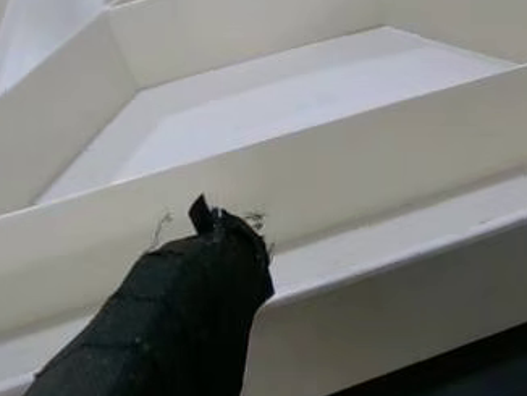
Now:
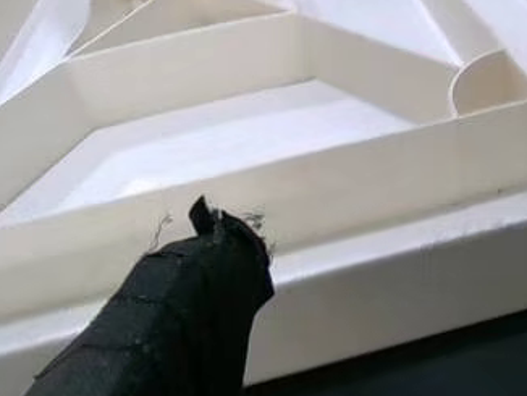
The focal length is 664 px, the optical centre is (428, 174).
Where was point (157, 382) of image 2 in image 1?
on the gripper
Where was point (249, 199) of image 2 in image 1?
hidden
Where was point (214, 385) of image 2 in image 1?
on the gripper
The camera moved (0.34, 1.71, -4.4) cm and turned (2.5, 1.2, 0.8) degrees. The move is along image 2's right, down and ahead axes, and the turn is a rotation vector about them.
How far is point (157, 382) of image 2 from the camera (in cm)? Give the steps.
In image 1: it moves with the camera, so can't triangulate
Estimated depth ≈ 6.5 cm
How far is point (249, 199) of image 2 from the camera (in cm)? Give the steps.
In image 1: hidden, so can't triangulate
Estimated depth ≈ 17.6 cm
